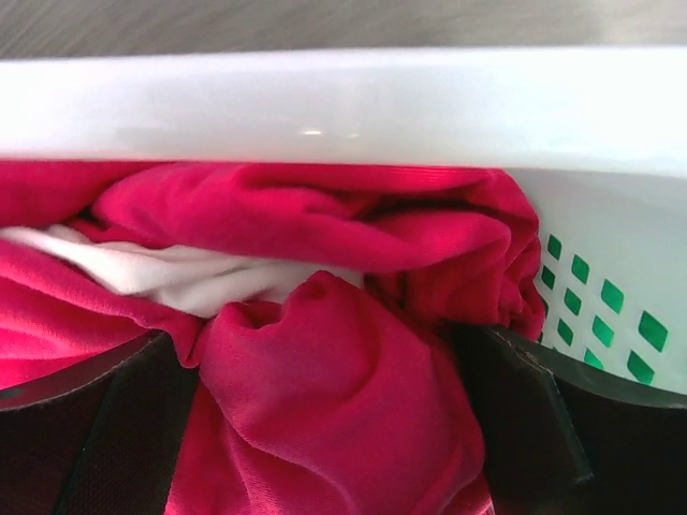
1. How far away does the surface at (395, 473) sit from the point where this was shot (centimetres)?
Around 10 cm.
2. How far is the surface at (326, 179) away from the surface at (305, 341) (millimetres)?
Around 40 mm.
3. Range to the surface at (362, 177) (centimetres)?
Around 10 cm.
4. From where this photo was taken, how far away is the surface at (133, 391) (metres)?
Around 0.09 m.
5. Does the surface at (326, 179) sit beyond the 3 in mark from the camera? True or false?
True.
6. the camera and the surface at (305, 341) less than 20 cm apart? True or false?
True.
